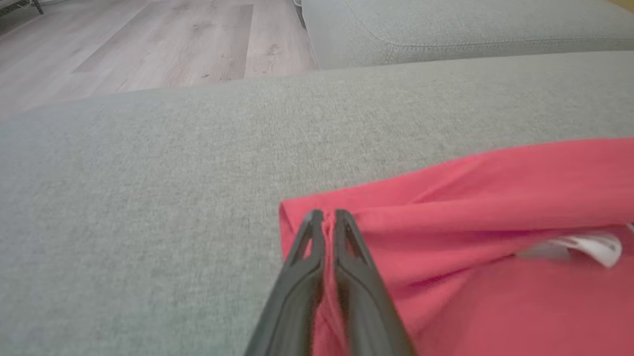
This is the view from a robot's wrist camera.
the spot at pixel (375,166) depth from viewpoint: 0.165 meters
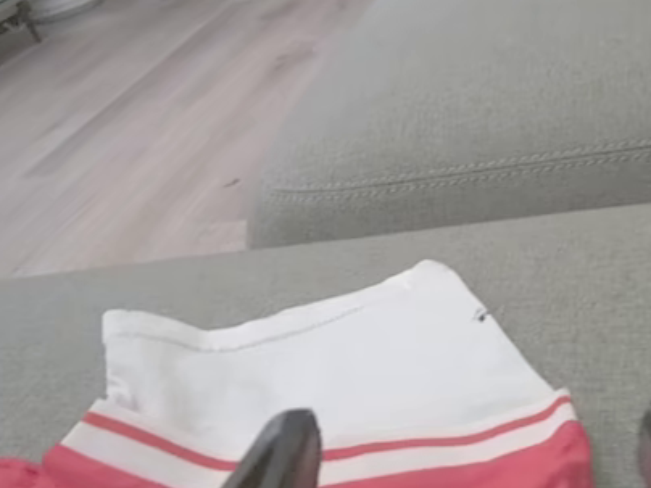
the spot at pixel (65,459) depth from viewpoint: 0.251 meters
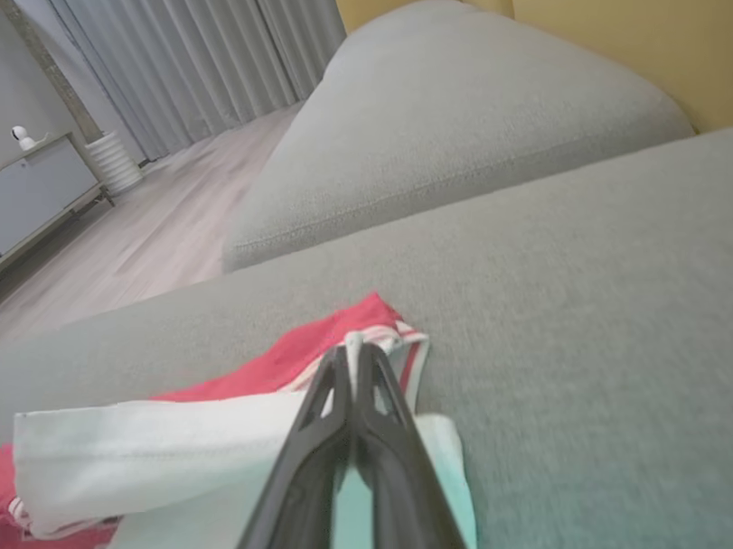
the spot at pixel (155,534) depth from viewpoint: 0.146 meters
